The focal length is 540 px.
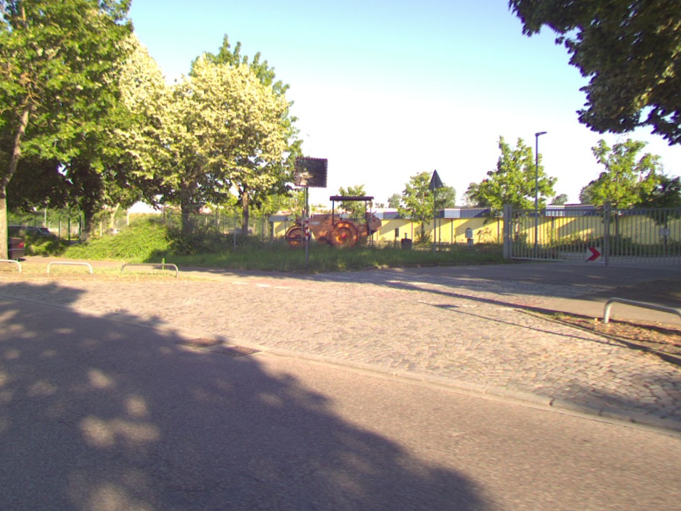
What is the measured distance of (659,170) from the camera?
32.2 m

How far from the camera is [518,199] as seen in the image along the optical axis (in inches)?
1628

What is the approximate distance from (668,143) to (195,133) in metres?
18.8

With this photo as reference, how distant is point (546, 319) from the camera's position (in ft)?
29.2

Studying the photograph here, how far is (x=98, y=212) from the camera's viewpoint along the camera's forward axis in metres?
29.3

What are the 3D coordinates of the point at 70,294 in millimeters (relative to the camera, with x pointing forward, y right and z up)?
(12711, -6554, -923)

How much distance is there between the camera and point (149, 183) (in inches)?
953

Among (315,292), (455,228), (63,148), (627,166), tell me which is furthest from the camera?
(455,228)

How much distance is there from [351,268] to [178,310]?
8211 millimetres

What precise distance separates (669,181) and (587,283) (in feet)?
90.8

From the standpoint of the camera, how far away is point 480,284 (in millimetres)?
14251

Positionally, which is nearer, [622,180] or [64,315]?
[64,315]

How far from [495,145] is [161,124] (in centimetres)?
2786

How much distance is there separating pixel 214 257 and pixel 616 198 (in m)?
23.3

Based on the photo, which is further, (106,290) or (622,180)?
(622,180)

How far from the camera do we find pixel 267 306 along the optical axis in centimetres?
1071

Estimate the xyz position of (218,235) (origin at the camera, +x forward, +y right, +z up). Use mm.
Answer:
(22798, -5222, 839)

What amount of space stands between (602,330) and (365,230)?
56.9 ft

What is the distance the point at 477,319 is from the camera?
901 cm

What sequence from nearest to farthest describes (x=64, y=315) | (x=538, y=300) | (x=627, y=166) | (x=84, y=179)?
(x=64, y=315) < (x=538, y=300) < (x=84, y=179) < (x=627, y=166)

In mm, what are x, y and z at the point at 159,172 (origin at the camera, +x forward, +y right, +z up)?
(24811, -8579, 3828)

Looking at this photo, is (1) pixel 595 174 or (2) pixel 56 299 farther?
(1) pixel 595 174

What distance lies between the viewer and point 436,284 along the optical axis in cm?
1440
